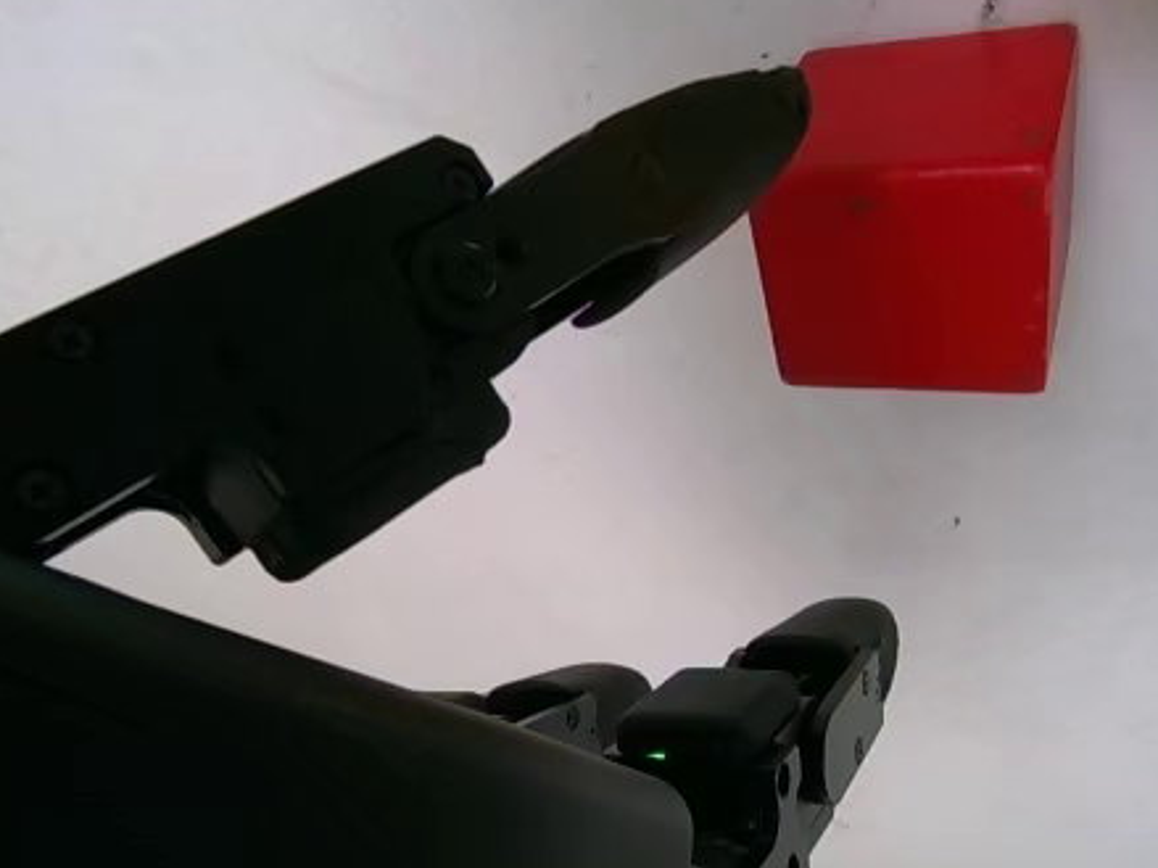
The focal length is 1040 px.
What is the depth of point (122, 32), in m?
0.266
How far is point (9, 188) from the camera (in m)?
0.334
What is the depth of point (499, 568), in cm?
39.4
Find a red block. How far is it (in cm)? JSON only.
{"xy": [911, 230], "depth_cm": 16.8}
